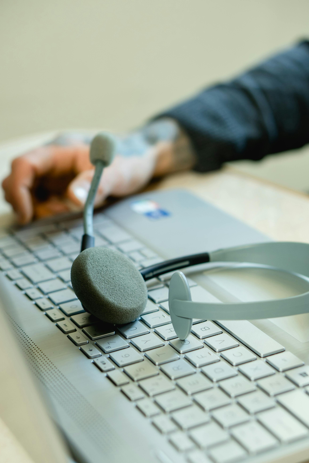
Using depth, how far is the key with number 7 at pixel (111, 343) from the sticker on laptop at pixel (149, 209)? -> 19.9 centimeters
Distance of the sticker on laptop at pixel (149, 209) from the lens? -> 55.0 centimeters
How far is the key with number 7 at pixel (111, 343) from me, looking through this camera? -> 36.9 centimeters
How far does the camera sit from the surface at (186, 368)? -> 35.0 centimeters
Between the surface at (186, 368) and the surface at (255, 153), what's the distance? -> 37.6 centimeters
